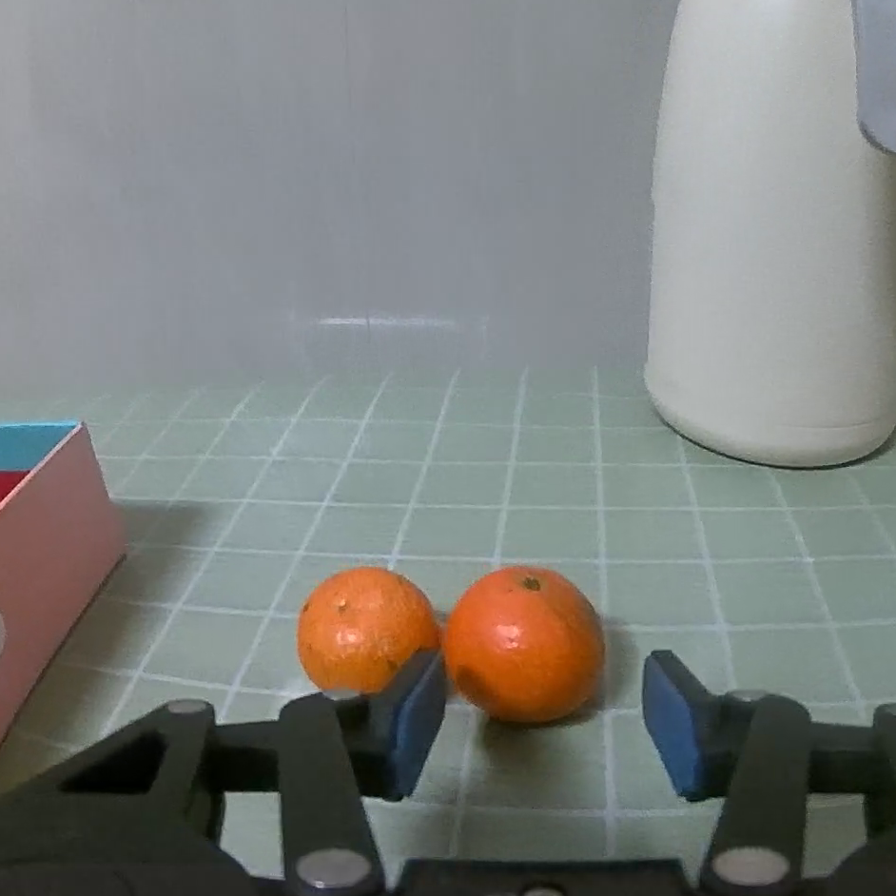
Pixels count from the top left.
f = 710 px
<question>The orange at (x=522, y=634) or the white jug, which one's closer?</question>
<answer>The orange</answer>
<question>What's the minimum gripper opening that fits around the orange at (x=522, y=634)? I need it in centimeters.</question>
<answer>Around 4.1 cm</answer>
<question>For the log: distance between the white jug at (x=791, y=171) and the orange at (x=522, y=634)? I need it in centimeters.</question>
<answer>Around 19.0 cm</answer>
